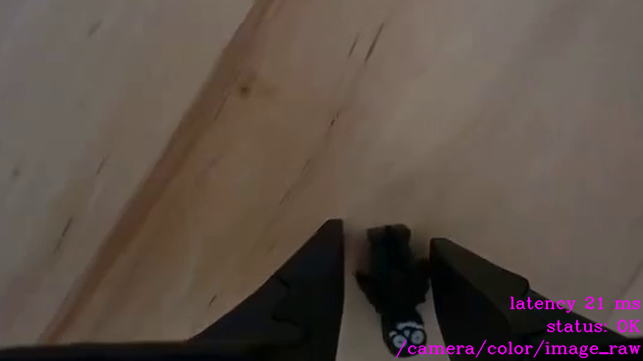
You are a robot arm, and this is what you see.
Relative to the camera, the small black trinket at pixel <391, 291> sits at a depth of 4 inches.
